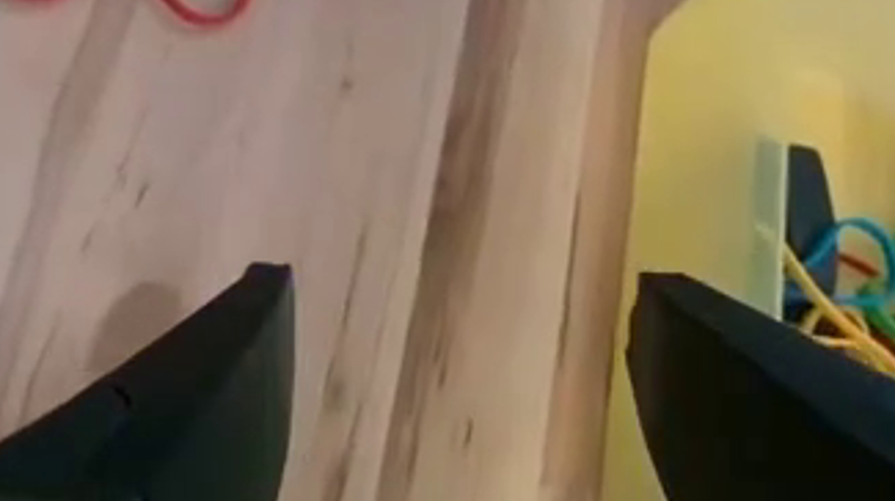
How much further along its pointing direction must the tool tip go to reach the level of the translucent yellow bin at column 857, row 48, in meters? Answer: 0.187 metres
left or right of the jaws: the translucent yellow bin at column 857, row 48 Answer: right
